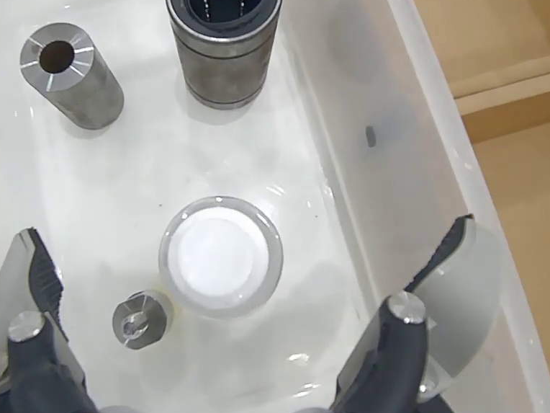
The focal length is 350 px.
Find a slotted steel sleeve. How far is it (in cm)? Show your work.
Position in the image: (71, 75)
Edge pixels: (49, 101), (98, 52)
Span in pixels = sqrt((98 - 49)^2 + (101 - 52)^2) = 69 px
Physical span ≈ 3.4 cm
Depth = focal length * physical span / span in pixels = 350 * 3.4 / 69 = 17.2 cm
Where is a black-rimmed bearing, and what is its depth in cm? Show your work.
Position in the image: (222, 34)
Edge pixels: (175, 37), (279, 12)
Span in pixels = sqrt((279 - 175)^2 + (37 - 12)^2) = 107 px
Physical span ≈ 4.7 cm
Depth = focal length * physical span / span in pixels = 350 * 4.7 / 107 = 15.4 cm
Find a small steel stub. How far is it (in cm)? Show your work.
Position in the image: (140, 319)
Edge pixels: (131, 295), (155, 342)
Span in pixels = sqrt((155 - 131)^2 + (342 - 295)^2) = 53 px
Physical span ≈ 2.3 cm
Depth = focal length * physical span / span in pixels = 350 * 2.3 / 53 = 15.2 cm
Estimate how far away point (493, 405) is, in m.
0.114
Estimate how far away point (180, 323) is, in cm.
19.7
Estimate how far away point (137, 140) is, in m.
0.213
